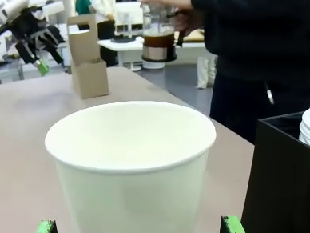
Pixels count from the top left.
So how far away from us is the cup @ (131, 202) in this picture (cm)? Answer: 12.0cm
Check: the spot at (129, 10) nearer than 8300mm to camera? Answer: yes
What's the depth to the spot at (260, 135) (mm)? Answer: 220mm
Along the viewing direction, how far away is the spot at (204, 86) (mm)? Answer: 4492mm
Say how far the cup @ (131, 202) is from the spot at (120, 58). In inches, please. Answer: 73.5in
